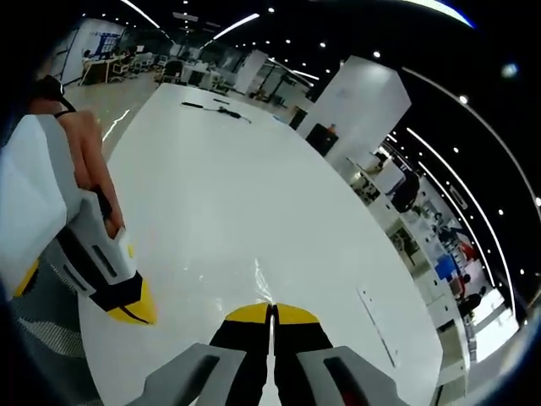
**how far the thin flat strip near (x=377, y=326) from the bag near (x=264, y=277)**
About 14.2 in.

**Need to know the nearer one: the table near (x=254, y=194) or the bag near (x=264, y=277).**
The bag.

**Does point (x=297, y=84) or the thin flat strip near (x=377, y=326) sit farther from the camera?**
Point (x=297, y=84).

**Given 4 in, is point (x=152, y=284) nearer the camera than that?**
No.

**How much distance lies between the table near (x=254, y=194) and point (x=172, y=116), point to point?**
About 19.9 in.

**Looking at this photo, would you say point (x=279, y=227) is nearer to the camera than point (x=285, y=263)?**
No.

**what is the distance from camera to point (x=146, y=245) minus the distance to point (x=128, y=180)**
About -1.9 in.

